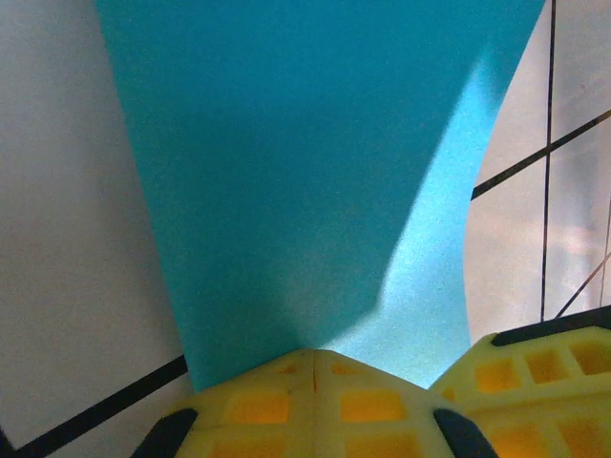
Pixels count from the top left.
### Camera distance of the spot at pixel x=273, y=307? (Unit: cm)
roughly 8.4cm

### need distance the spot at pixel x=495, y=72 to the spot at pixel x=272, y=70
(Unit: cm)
roughly 9.2cm

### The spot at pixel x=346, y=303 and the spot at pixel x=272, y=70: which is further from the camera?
the spot at pixel x=346, y=303

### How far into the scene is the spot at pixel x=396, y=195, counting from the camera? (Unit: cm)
roughly 10.4cm

